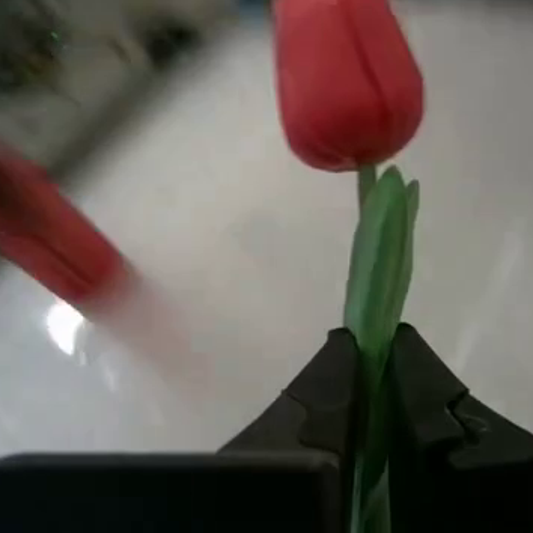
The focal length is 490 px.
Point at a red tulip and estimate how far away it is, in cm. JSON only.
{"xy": [350, 79], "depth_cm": 9.3}
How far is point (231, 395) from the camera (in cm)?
28.7
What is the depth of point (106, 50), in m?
2.337
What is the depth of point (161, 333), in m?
0.324
